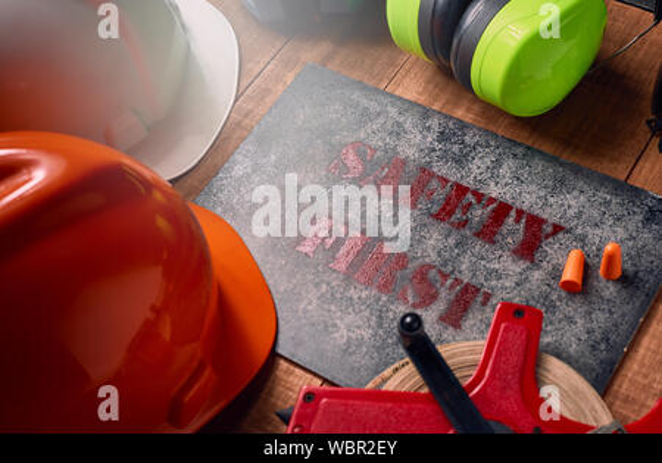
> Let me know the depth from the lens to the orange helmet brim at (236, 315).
About 55.7 centimeters
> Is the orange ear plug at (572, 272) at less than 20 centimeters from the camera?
No
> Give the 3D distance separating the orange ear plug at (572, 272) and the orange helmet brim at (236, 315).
About 18.2 centimeters
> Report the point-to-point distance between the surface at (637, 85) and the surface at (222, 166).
About 25.7 centimeters
